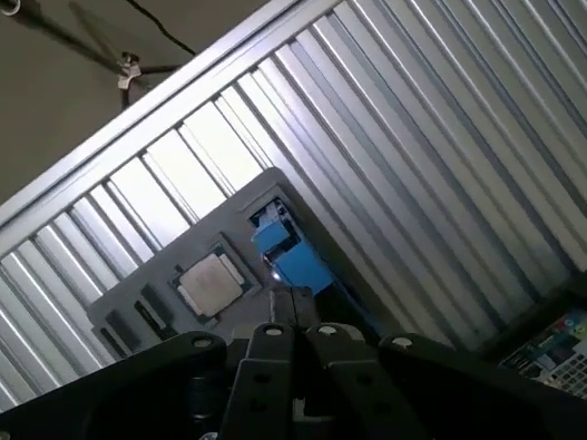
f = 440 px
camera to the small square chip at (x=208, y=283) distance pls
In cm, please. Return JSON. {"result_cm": 35.6}
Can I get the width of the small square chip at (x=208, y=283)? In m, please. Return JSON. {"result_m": 0.042}
